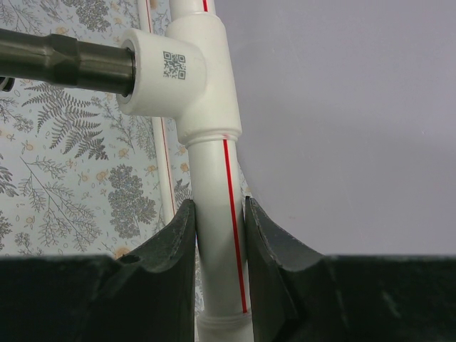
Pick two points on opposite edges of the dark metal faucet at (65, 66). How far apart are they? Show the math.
Physical size ≈ 1.9 cm
Opposite edges: (63, 85), (70, 37)
Size in the image = sqrt((70 - 63)^2 + (85 - 37)^2) = 49 px
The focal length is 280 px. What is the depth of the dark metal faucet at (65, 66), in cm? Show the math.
Distance = focal length * physical size / size in the image = 280 * 1.9 / 49 = 10.9 cm
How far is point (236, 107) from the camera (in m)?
0.144
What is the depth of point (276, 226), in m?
0.102
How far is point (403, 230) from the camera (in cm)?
52.7
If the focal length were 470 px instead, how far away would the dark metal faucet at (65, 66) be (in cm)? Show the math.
Distance = focal length * physical size / size in the image = 470 * 1.9 / 49 = 18.2 cm
